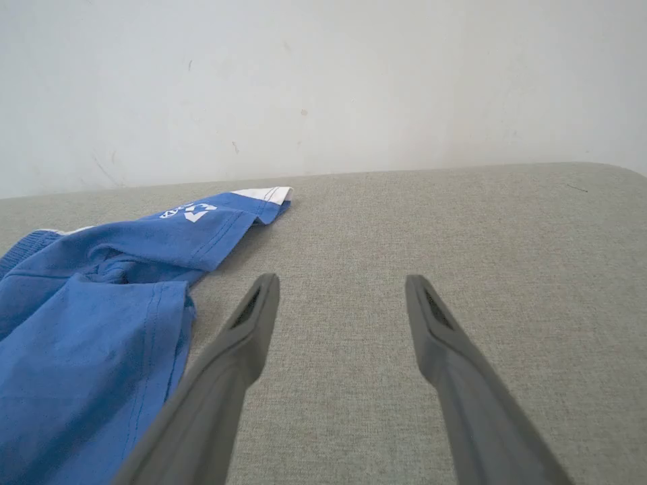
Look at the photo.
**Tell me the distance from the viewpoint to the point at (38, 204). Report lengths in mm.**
482 mm from the camera.

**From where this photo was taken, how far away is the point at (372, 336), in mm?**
About 221 mm from the camera.

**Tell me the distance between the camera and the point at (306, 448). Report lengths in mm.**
Close to 178 mm.

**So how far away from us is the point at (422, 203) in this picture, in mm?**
344 mm or so.

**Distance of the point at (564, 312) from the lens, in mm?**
The depth is 217 mm.

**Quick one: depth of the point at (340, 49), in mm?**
Roughly 456 mm.

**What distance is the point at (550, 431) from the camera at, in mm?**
That's 164 mm.

